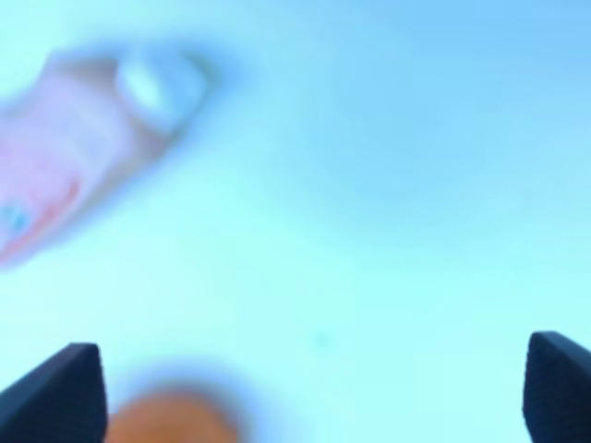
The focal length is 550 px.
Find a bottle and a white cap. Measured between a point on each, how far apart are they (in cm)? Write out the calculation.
Bottle: at (99, 117), depth ~ 22.0 cm
White cap: at (162, 85), depth ~ 21.7 cm
Gap in the image plane ~ 2.8 cm
Depth gap = 22.0 - 21.7 = 0.3 cm
Straight-line distance = sqrt(gap in the image plane**2 + depth gap**2) = sqrt(2.8**2 + 0.3**2) = 2.8 cm
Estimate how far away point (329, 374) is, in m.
0.240
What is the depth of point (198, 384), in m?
0.244
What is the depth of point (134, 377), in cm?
24.5
